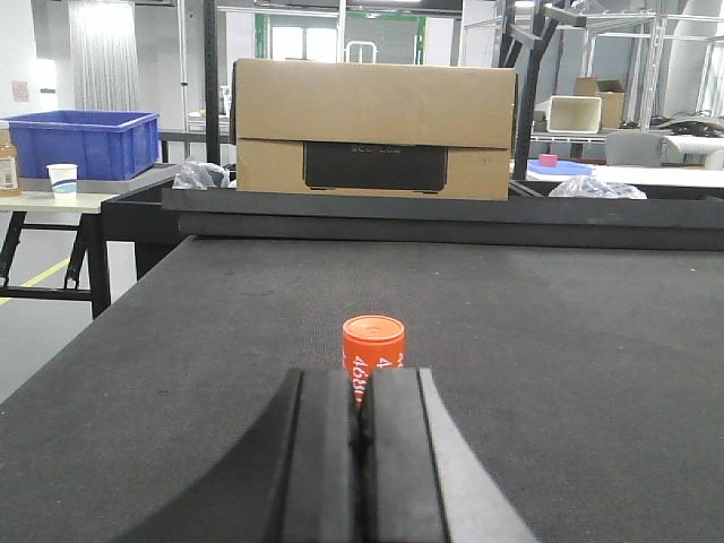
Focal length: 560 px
From the viewpoint of this photo, the spot at pixel 276,181 is 35.7 inches away.
The estimated distance from the spot at pixel 261,60 to the spot at pixel 46,157 is 28.9 inches.
Along the camera's viewing axis, the spot at pixel 191,382 is 19.0 inches out.
